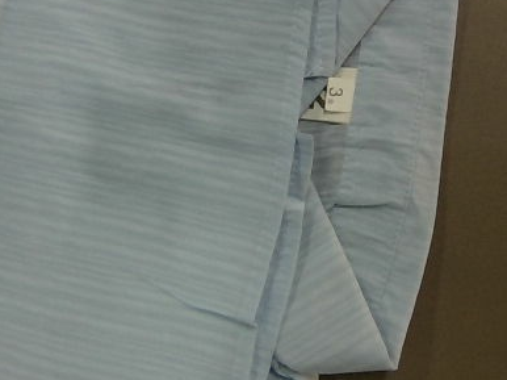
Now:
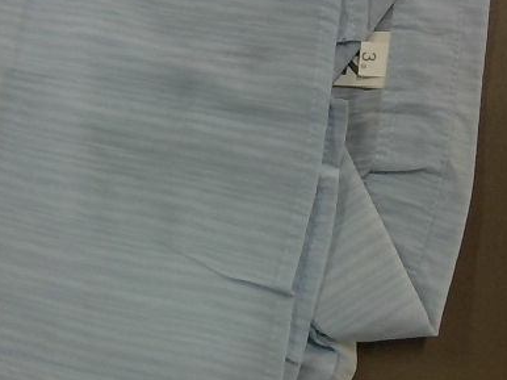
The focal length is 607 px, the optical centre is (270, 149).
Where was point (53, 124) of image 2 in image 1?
[23, 150]
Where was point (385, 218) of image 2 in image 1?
[349, 252]
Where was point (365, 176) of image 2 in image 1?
[330, 210]
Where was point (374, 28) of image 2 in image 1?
[342, 64]
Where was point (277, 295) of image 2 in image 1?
[240, 326]
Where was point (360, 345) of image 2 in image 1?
[322, 376]
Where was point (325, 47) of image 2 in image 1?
[292, 82]
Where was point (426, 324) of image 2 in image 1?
[385, 357]
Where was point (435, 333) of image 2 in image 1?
[394, 367]
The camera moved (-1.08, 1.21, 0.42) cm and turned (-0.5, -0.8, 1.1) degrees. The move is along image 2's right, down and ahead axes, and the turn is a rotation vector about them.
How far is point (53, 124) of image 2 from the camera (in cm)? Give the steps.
In image 1: (23, 150)
Lens distortion: small
Without the rotation = (23, 150) rotated by (0.5, 0.8, -1.1) degrees = (33, 149)
Shift in y = 149 - 124 = 25 px
Pixels from centre = 149 - 149 = 0 px
Depth = (focal length · move down - pixels from centre · move ahead) / shift = (607 · 1.21 - 0 · 0.42) / 25 = (734.47 - 0) / 25 = 734.47 / 25 = 29.4 cm
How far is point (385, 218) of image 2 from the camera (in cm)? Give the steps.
In image 1: (349, 252)
Lens distortion: small
Without the rotation = (349, 252) rotated by (0.5, 0.8, -1.1) degrees = (359, 245)
Shift in y = 245 - 218 = 27 px
Pixels from centre = 245 - 149 = 96 px
Depth = (focal length · move down - pixels from centre · move ahead) / shift = (607 · 1.21 - 96 · 0.42) / 27 = (734.47 - 40.32) / 27 = 694.15 / 27 = 25.7 cm
